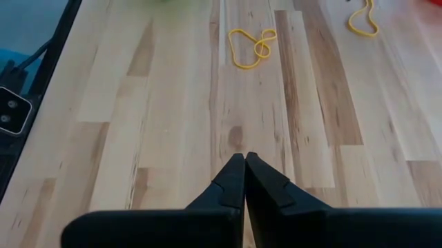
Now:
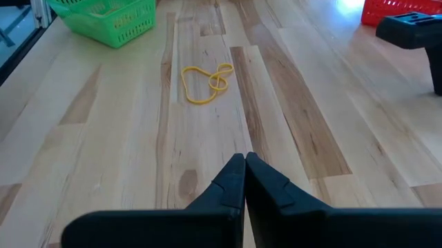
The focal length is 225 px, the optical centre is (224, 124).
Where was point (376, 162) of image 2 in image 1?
[385, 137]
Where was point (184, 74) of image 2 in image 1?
[230, 36]
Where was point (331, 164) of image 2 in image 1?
[348, 135]
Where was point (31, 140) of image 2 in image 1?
[108, 87]
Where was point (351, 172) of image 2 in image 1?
[362, 143]
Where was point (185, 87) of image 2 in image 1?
[232, 51]
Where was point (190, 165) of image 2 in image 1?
[237, 122]
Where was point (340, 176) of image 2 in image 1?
[353, 146]
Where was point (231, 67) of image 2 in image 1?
[274, 33]
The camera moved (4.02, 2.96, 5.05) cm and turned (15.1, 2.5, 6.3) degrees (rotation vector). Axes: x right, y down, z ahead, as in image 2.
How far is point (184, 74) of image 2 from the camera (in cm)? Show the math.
Same point in image 1: (230, 36)
Lens distortion: small
Corrected for the turn = (230, 36) rotated by (-15.1, -2.5, -6.3) degrees = (214, 100)
Disparity in x = 214 - 184 = 30 px
Pixels from centre = 214 - 224 = -10 px
Depth = (focal length * move right - pixels from centre * move ahead) / disparity = (225 * 4.02 - (-10) * 5.05) / 30 = (904.5 - (-50.5)) / 30 = 955 / 30 = 31.8 cm
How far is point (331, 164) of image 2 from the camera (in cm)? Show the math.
Same point in image 1: (348, 135)
Lens distortion: small
Corrected for the turn = (348, 135) rotated by (-15.1, -2.5, -6.3) degrees = (344, 182)
Disparity in y = 182 - 164 = 18 px
Pixels from centre = 182 - 124 = 58 px
Depth = (focal length * move down - pixels from centre * move ahead) / disparity = (225 * 2.96 - 58 * 5.05) / 18 = (666 - 292.9) / 18 = 373.1 / 18 = 20.7 cm
